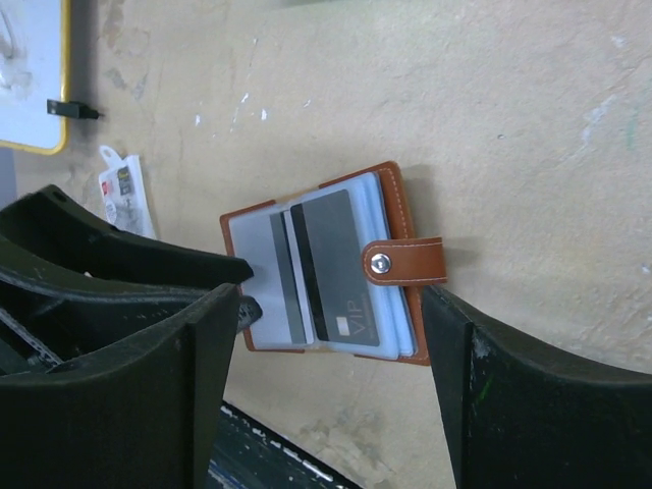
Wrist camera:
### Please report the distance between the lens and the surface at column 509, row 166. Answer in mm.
182mm

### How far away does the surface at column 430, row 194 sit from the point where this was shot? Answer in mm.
205mm

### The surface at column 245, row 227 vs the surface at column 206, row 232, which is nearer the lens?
the surface at column 245, row 227

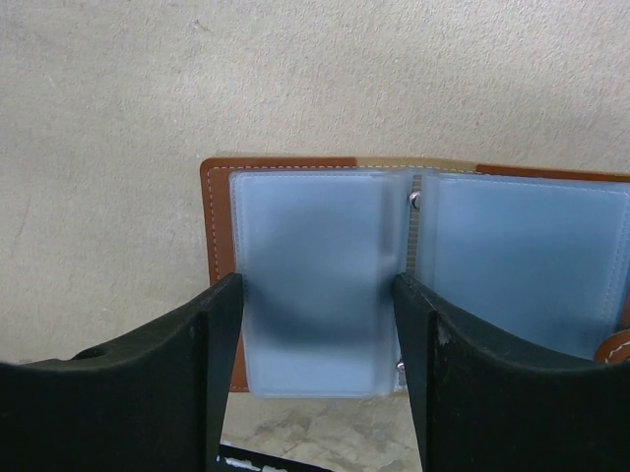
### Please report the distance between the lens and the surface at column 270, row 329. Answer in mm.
158mm

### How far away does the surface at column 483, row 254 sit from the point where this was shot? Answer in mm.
142mm

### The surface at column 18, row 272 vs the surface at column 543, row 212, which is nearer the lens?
the surface at column 543, row 212

